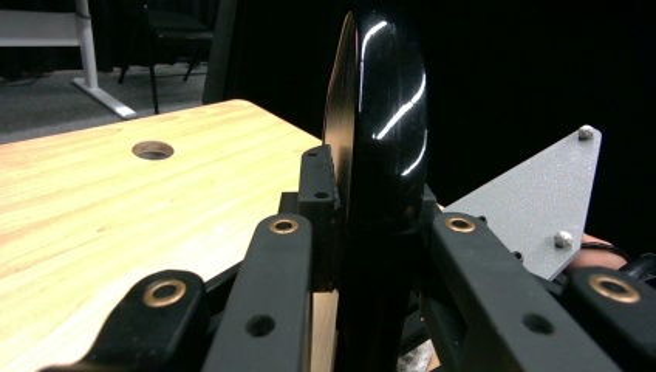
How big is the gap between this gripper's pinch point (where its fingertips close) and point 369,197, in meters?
0.037

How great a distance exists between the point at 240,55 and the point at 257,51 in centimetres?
7.9

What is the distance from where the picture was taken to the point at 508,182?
14.8 centimetres

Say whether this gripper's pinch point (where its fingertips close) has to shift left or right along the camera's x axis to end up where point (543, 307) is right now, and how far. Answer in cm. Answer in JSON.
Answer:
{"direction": "right", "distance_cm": 2.8}

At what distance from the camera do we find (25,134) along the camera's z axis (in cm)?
142.2

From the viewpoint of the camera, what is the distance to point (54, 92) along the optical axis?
1.763 m

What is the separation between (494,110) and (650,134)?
0.271 m

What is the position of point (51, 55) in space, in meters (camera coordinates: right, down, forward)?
(-1.552, -0.740, 1.875)

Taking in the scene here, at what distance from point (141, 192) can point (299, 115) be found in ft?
3.738

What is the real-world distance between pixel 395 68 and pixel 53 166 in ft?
1.414

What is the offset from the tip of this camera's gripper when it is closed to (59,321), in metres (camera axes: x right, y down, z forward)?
(-0.197, 0.101, 0.131)

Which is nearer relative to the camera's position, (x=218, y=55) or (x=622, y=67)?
(x=622, y=67)

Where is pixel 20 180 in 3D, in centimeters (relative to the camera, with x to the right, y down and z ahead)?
(-31.1, -0.6, 33.8)

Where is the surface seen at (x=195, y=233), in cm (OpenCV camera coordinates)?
(-13.4, 4.8, 34.2)

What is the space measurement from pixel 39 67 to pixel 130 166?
2.085 m

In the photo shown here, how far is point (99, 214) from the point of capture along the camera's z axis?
1.075ft

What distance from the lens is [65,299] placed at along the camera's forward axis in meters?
0.252

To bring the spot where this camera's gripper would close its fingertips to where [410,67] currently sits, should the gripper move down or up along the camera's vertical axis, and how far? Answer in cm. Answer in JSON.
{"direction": "up", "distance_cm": 2.2}

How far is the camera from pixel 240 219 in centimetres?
37.7

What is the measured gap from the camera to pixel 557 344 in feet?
0.147

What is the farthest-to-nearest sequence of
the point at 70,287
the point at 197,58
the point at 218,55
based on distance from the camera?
1. the point at 197,58
2. the point at 218,55
3. the point at 70,287

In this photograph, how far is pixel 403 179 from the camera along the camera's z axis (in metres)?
0.071

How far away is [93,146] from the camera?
0.414m

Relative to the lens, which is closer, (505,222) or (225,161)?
(505,222)

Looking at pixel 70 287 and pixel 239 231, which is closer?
pixel 70 287

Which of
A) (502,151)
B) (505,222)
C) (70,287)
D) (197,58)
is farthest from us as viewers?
(197,58)

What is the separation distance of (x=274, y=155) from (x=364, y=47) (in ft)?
1.471
